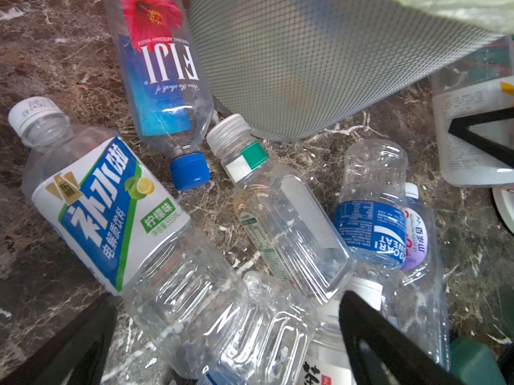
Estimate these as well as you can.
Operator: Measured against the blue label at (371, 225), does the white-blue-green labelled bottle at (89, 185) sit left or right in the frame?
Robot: left
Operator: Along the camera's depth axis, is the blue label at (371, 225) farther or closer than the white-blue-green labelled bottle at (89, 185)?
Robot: farther
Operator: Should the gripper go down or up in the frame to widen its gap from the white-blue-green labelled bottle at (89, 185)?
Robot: down
